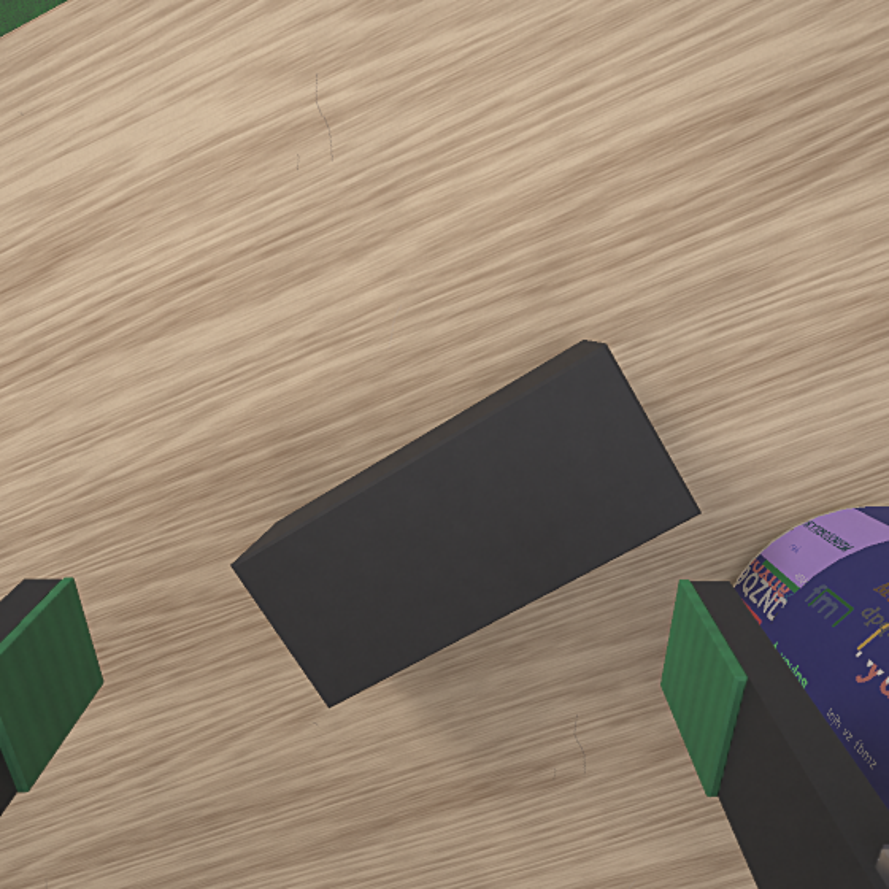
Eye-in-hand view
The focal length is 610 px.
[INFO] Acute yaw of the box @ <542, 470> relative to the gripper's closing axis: 31°
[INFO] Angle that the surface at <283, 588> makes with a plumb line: 90°
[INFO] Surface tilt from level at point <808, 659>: 90°
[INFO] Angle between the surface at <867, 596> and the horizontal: 90°
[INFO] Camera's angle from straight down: 12°
